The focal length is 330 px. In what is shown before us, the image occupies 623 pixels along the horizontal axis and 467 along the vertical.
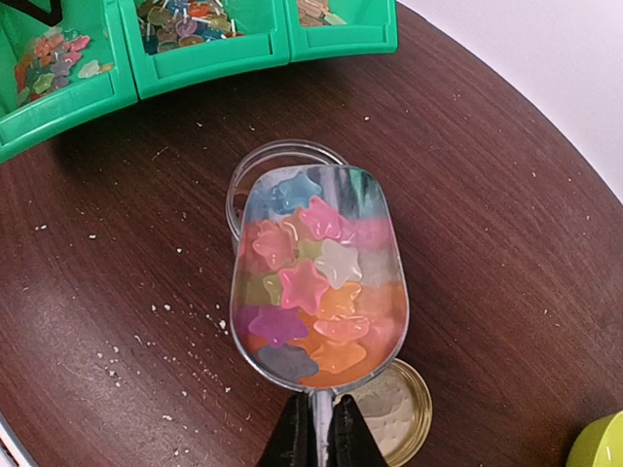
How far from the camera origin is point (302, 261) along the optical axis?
124 millimetres

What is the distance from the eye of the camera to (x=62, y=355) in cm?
17.2

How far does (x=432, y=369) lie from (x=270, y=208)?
182 millimetres

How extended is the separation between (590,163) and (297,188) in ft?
1.785

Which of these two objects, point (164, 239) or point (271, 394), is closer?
point (271, 394)

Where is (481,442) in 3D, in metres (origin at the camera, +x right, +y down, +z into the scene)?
(0.134, 0.172, 0.208)

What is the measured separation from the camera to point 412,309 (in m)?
0.242

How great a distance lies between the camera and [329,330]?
10.9 cm

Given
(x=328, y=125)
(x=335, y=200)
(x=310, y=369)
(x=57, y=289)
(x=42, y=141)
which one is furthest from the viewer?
(x=328, y=125)

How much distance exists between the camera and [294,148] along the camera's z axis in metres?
0.212

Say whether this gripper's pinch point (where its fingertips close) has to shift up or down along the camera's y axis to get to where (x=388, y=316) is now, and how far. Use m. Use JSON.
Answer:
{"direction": "up", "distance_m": 0.025}

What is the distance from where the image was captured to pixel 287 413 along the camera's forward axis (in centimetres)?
7.7

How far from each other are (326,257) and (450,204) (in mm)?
208

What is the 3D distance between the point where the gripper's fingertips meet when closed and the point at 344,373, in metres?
0.014

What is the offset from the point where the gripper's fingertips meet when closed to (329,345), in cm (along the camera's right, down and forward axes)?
(0.3, -1.7, 1.2)

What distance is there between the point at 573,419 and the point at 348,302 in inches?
12.77

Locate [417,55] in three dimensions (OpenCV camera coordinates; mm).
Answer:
(134, -234, 385)

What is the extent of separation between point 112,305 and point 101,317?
1.2cm

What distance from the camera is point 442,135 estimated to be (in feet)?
1.075

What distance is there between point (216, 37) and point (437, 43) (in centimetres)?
33.4

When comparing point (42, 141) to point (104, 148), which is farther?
point (104, 148)

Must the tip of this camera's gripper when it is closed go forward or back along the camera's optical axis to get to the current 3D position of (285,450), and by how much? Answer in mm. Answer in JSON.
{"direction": "back", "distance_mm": 30}

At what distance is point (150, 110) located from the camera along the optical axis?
26.5 centimetres

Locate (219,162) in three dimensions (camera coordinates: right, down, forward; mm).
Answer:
(-79, -56, 258)

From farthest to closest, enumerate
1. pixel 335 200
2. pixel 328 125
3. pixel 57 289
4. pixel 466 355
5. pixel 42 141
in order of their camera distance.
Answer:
1. pixel 328 125
2. pixel 466 355
3. pixel 57 289
4. pixel 42 141
5. pixel 335 200

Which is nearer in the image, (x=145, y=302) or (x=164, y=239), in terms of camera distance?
(x=145, y=302)

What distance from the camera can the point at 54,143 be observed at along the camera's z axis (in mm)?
231
